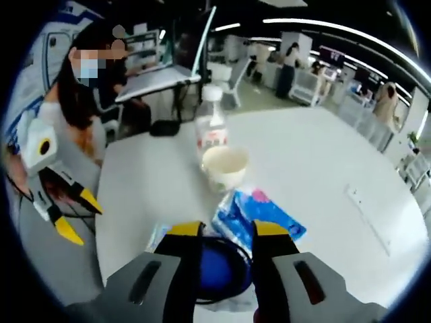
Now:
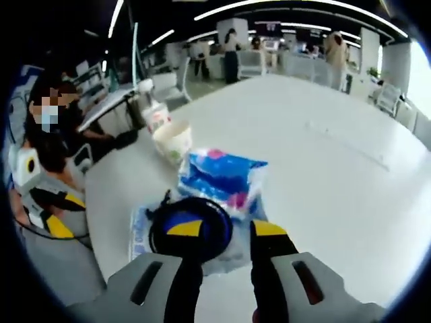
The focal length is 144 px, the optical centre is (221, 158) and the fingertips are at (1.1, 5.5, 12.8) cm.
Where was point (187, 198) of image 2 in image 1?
[219, 238]
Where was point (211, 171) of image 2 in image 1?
[251, 217]
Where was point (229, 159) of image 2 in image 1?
[271, 208]
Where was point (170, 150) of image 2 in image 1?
[217, 182]
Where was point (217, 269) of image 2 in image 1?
[225, 307]
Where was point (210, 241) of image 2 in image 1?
[227, 285]
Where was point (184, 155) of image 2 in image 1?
[230, 190]
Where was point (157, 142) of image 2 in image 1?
[205, 165]
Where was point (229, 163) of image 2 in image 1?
[271, 213]
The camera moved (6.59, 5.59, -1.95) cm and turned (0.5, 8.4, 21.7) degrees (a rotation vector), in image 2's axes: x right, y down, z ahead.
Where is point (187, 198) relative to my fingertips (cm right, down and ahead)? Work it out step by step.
Same point in image 1: (219, 238)
Lens distortion: too large to triangulate
Estimated depth ≈ 20.4 cm
Right of the camera ≈ -5.1 cm
Down from the camera ≈ 6.1 cm
Offset = (right, down, depth) - fingertips = (-5.1, 6.1, 20.4) - (1.1, 5.5, 12.8) = (-6.2, 0.6, 7.6) cm
Would closing now pinch that exact spot? no
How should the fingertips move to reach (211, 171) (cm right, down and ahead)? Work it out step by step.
Same point in image 1: (251, 217)
Lens distortion: too large to triangulate
Estimated depth ≈ 22.7 cm
Right of the camera ≈ -1.7 cm
Down from the camera ≈ 2.2 cm
Offset = (right, down, depth) - fingertips = (-1.7, 2.2, 22.7) - (1.1, 5.5, 12.8) = (-2.8, -3.3, 9.9) cm
Would closing now pinch that exact spot? no
